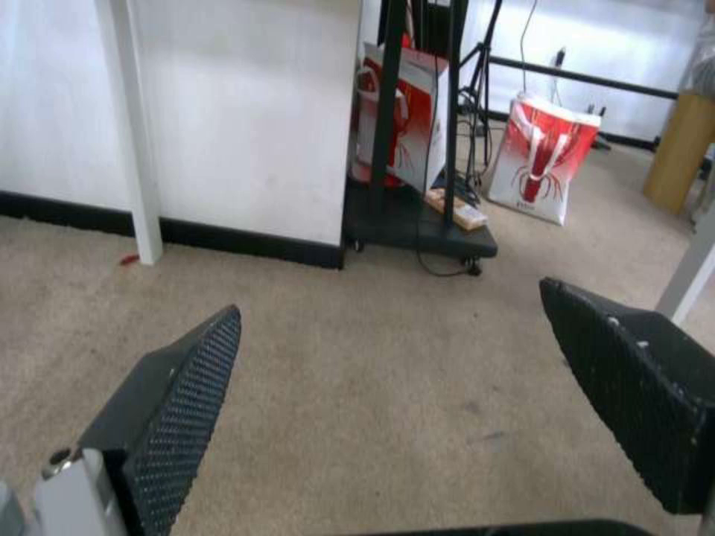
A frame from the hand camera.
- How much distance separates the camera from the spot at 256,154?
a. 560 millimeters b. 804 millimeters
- b.
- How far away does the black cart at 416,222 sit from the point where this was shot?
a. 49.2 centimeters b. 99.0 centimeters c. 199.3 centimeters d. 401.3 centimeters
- b.
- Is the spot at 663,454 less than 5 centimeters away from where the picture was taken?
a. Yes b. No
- b.
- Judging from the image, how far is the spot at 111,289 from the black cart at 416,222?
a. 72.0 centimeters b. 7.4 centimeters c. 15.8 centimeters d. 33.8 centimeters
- a.
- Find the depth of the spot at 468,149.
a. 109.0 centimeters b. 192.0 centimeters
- b.
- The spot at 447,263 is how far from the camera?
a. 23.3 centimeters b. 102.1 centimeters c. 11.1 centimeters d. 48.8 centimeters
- b.
